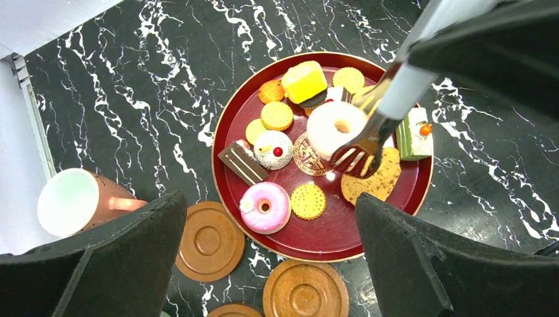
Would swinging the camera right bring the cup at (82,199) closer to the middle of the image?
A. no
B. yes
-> A. no
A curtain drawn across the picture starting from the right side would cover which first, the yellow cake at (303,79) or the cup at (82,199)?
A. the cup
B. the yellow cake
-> B. the yellow cake
